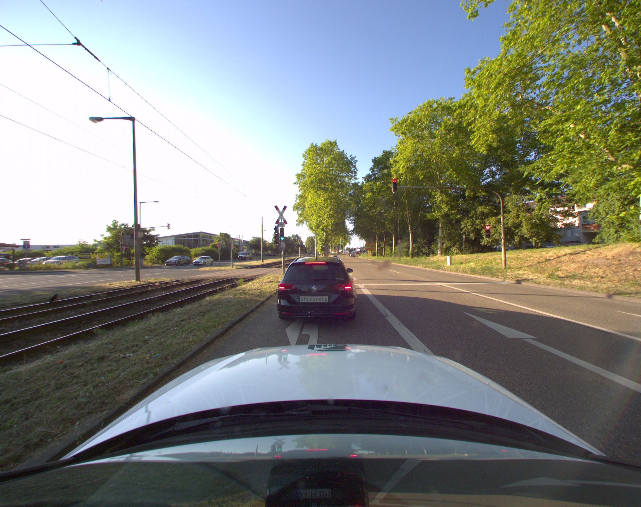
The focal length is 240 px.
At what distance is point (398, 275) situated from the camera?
16.1 meters

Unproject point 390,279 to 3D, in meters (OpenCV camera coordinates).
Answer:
(3.99, 1.44, 13.65)

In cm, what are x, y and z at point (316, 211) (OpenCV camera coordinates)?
(-61, -697, 4039)

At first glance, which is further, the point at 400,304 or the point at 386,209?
the point at 386,209

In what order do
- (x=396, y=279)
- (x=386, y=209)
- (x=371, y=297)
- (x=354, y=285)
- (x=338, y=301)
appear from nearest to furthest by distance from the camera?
(x=338, y=301)
(x=354, y=285)
(x=371, y=297)
(x=396, y=279)
(x=386, y=209)

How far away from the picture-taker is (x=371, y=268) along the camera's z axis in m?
23.2

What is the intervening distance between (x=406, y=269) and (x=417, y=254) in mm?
35526

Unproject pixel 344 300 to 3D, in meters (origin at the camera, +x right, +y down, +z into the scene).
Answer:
(0.50, 0.96, 5.00)

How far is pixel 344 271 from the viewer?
509 cm

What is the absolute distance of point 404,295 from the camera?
28.4ft

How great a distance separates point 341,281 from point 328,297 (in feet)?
1.39

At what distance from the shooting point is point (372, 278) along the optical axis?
46.8ft

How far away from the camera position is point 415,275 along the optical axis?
15.8 meters

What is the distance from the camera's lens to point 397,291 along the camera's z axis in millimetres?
9411

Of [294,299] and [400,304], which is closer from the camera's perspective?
[294,299]

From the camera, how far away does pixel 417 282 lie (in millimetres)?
12332

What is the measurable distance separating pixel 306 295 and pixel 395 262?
3093 cm

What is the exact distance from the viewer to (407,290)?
943 cm

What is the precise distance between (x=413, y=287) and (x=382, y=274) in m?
6.50

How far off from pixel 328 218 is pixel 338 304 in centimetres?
3015

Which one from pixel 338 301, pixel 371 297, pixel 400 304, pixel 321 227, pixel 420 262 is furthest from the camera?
pixel 321 227

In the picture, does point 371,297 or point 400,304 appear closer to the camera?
point 400,304

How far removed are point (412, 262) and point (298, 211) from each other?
39041mm
